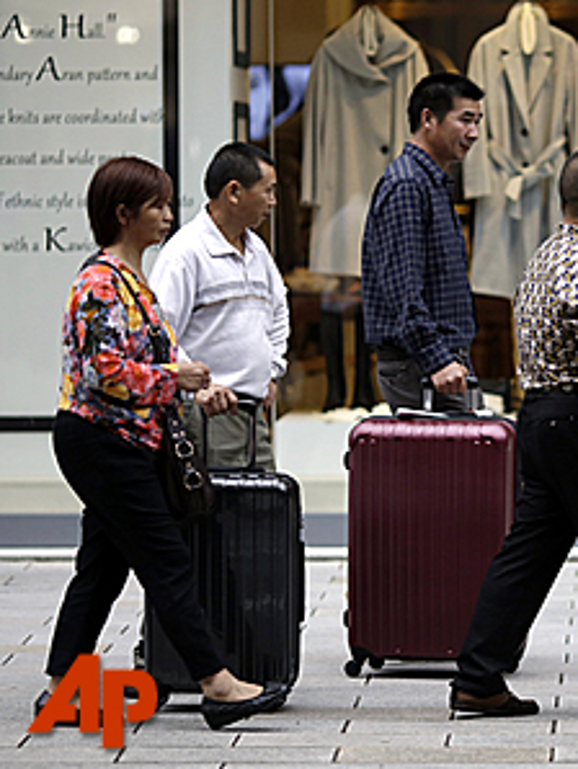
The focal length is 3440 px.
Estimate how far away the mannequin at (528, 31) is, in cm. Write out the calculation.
Edges: (527, 1), (527, 55)
Actual size ≈ 29.2 cm
Size in pixels = 55 - 1 = 54 px
Depth = focal length · actual size / size in pixels = 3440 · 29.2 / 54 = 1860.1 cm
